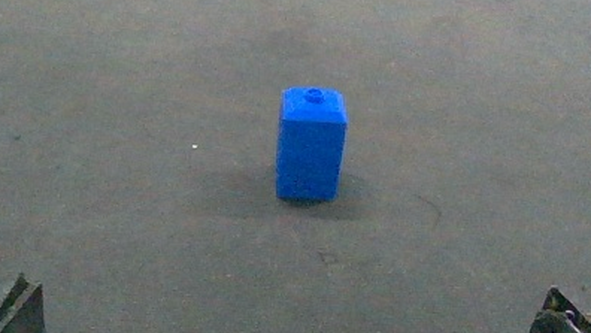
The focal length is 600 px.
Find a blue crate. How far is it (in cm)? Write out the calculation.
Position in the image: (314, 121)
Opposite edges: (307, 199), (315, 89)
Apparent span = sqrt((315 - 307)^2 + (199 - 89)^2) = 110 px
Real span ≈ 8.2 cm
Distance = focal length * real span / apparent span = 600 * 8.2 / 110 = 44.7 cm
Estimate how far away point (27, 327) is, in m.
0.094
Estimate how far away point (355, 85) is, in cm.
63.3
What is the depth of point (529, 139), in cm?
55.0
